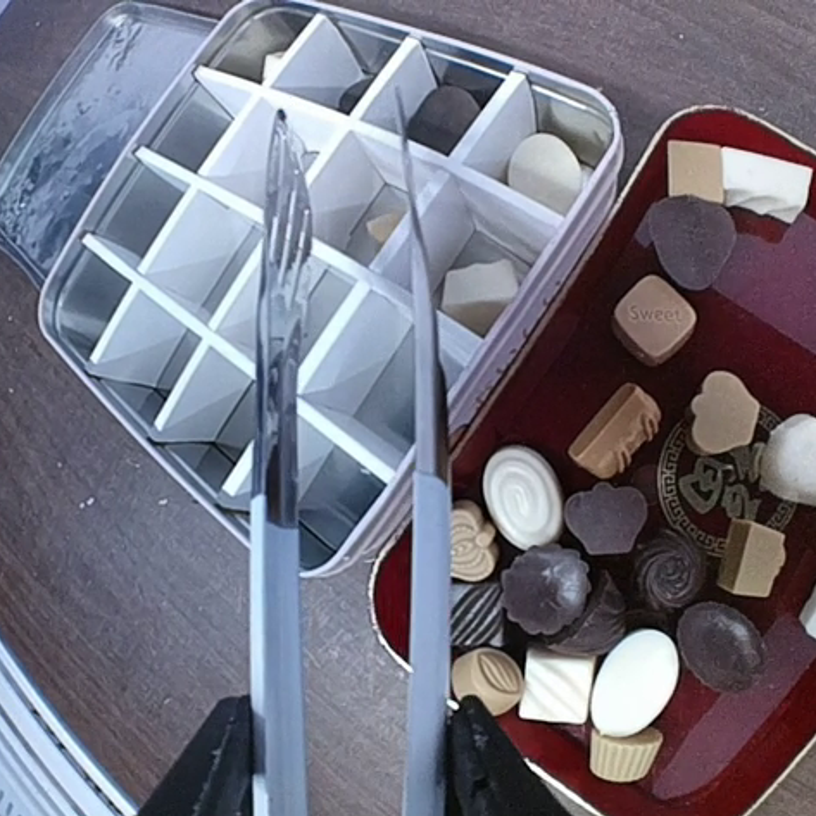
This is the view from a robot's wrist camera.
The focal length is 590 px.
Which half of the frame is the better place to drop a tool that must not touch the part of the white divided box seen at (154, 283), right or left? right
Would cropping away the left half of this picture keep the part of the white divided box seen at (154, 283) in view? no
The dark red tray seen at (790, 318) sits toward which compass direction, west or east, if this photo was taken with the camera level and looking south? west
